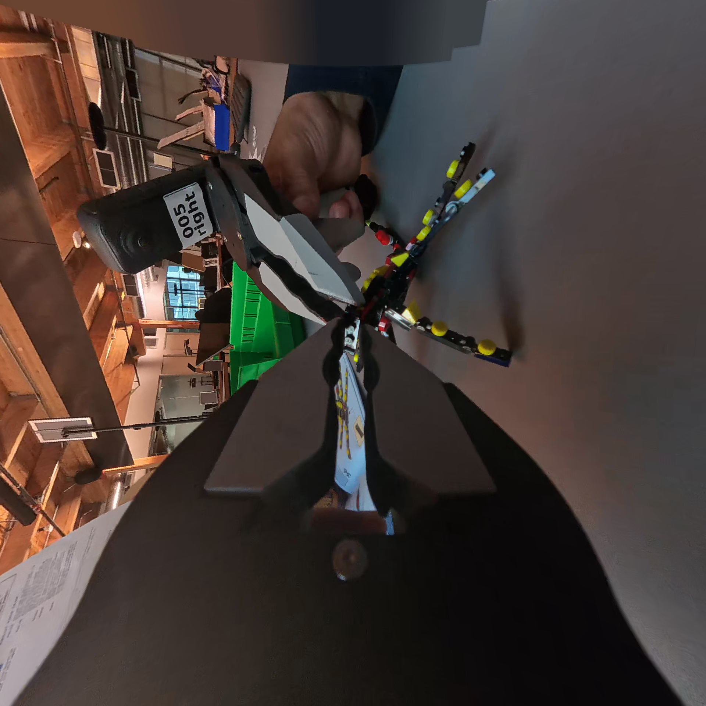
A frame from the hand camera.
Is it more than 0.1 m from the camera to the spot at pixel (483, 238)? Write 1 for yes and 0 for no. 1
